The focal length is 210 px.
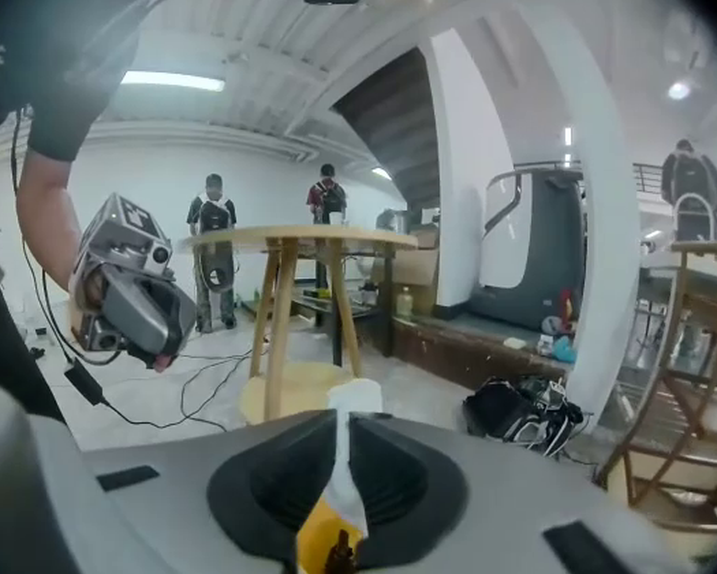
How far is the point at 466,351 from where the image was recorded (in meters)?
1.03

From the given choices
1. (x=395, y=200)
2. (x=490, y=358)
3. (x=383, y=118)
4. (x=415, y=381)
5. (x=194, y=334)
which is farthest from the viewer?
(x=395, y=200)

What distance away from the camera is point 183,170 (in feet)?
7.12

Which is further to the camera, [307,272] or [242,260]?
[307,272]

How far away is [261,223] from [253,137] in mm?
1314

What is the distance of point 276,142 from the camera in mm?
2663

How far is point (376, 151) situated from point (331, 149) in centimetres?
89.6

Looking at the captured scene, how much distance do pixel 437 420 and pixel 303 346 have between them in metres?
1.16

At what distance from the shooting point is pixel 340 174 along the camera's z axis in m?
4.00

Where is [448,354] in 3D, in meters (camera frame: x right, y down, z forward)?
(0.530, 0.384, 1.117)

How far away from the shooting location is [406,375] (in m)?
1.20

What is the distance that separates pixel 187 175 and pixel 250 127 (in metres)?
1.22

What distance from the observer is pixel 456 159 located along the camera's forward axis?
4.197ft

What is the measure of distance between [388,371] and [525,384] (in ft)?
2.60

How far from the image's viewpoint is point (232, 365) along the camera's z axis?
1174 mm

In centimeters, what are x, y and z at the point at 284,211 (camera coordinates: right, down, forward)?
(-124.1, -132.1, 332.3)

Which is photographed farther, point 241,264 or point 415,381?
point 241,264

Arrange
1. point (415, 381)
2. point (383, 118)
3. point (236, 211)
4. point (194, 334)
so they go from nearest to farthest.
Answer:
point (415, 381), point (194, 334), point (383, 118), point (236, 211)

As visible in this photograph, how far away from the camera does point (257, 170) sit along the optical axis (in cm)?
291.8

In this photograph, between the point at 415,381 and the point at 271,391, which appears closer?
the point at 271,391

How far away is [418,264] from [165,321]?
145.7 centimetres

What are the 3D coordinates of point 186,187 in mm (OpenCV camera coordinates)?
(-2396, -1480, 2241)

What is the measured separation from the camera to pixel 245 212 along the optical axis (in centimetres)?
287.5
